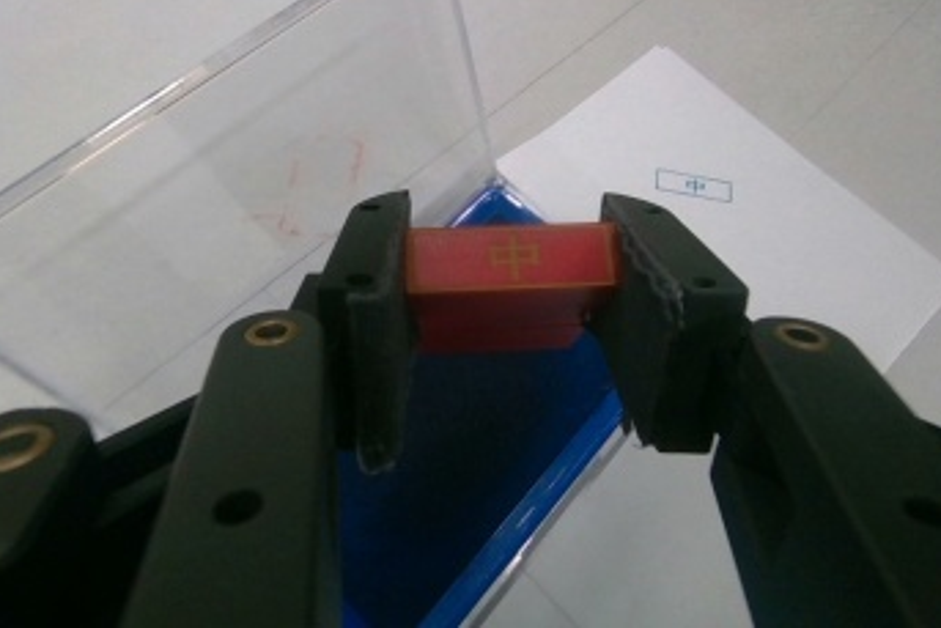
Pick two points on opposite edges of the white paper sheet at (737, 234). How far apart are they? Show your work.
Real size ≈ 14.7 cm
Edge pixels: (578, 110), (895, 359)
Apparent size = √((895 - 578)² + (359 - 110)²) = 403 px
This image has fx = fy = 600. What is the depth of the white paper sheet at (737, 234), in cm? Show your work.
Distance from the camera = focal length · real size / apparent size = 600 · 14.7 / 403 = 21.9 cm
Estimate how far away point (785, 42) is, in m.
0.267
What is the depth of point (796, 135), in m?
0.244
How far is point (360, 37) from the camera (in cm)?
14.8
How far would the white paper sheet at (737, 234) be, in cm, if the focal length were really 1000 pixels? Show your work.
Distance from the camera = focal length · real size / apparent size = 1000 · 14.7 / 403 = 36.5 cm
